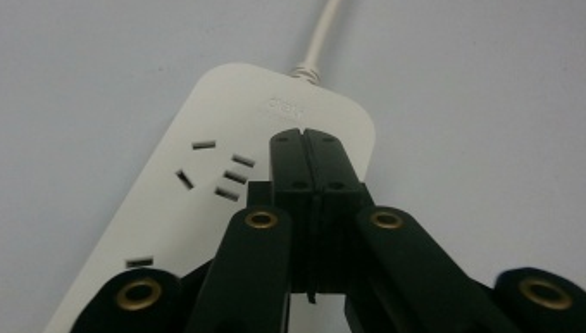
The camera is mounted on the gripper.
How far away from the viewer does pixel (x=548, y=130) sit (m)? Leave out the unit.
0.184

Where along the depth axis is pixel (x=478, y=244), counting from the camera (m)? Leave out the unit.
0.152

Does pixel (x=323, y=171) appear deeper in the image than pixel (x=445, y=76)?
no

